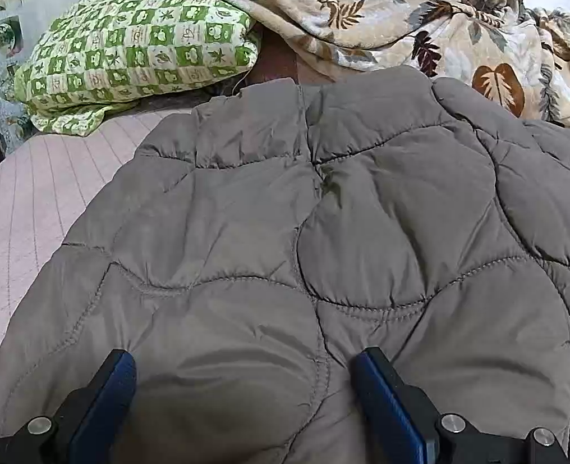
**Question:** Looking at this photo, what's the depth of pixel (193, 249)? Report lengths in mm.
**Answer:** approx. 141 mm

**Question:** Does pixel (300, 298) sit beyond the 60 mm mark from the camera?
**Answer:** yes

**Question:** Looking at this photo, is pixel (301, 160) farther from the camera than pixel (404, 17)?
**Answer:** no

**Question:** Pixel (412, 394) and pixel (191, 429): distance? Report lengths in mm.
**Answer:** approx. 62 mm

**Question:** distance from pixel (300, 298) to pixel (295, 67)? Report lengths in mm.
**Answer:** approx. 556 mm

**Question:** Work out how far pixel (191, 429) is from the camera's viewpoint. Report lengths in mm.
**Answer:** approx. 84 mm

